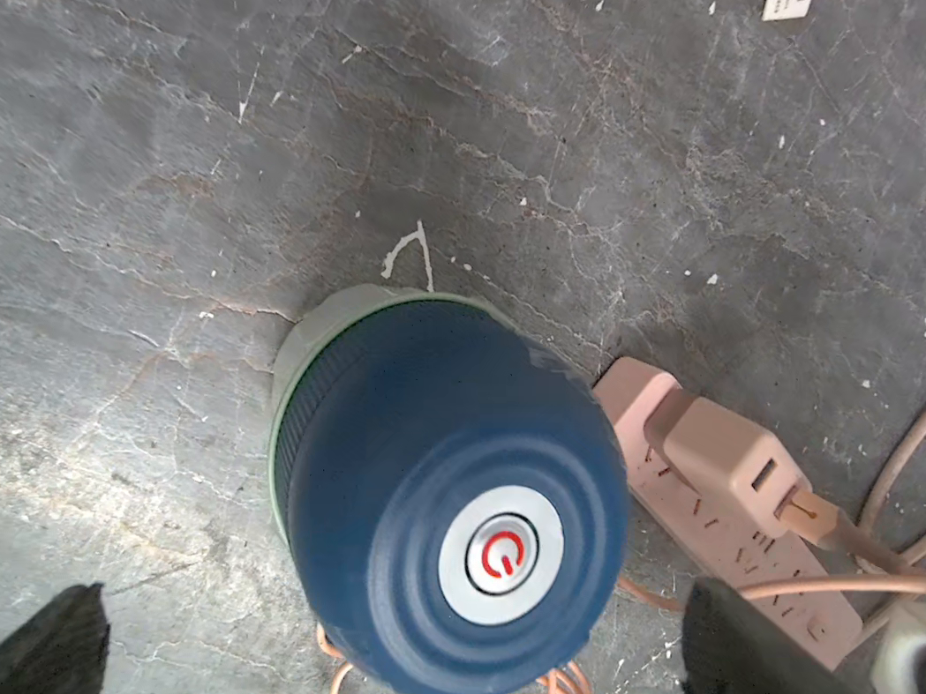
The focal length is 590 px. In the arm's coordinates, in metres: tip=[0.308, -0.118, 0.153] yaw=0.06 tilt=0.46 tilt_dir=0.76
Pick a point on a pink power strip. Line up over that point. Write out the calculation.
Pink power strip: at (703, 523)
Going straight down, the gripper lands at: (333, 506)
Gap right in the picture ≈ 0.192 m
Gap up in the picture ≈ -0.083 m
Picture right, in the arm's axes = (cos(yaw), sin(yaw)) = (cos(0.06), sin(0.06)) = (0.998, 0.060)
Picture up, in the arm's axes = (-sin(yaw), cos(yaw)) = (-0.060, 0.998)
Move = gap right × picture right + gap up × picture up = 0.192 × (0.998, 0.060) + (-0.083) × (-0.060, 0.998) = (0.197, -0.071) m
New position = tip + move = (0.308, -0.118) + (0.197, -0.071) = (0.505, -0.189) m
Length of the move = √(0.197² + (-0.071)²) = 0.209 m
Lined up already (within 0.02 m)? 0.209 ≥ 0.02, so no
